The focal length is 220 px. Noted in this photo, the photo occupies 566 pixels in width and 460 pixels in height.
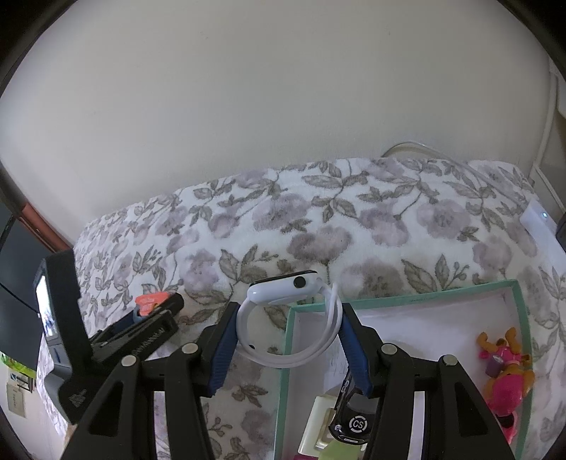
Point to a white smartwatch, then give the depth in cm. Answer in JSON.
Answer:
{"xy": [283, 285], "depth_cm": 10.3}

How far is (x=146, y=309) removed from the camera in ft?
0.664

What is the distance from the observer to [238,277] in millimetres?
244

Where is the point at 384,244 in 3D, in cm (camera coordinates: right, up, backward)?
(10.4, 0.5, -21.7)

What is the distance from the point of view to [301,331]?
7.30 inches

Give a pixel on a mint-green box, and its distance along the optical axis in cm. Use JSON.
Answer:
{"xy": [407, 299], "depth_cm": 15.7}

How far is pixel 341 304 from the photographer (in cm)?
10.6

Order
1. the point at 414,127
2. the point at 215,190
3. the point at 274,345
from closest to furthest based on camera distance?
the point at 274,345 → the point at 414,127 → the point at 215,190

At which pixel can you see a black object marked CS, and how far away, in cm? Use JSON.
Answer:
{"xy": [354, 414], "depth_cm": 10.1}

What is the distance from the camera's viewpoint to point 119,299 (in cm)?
28.6

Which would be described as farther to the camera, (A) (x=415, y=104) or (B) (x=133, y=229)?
(B) (x=133, y=229)

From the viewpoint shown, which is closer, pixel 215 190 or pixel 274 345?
pixel 274 345

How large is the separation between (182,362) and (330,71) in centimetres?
34.8

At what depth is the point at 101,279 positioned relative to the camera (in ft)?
1.106

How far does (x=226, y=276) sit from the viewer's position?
0.822ft

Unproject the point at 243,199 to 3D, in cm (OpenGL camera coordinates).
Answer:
(-6.7, 7.5, -32.2)

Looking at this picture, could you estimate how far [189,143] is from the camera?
1.147 ft

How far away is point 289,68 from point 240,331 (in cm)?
32.6

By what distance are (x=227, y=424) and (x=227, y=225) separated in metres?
0.250

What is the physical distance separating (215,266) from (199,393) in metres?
0.212
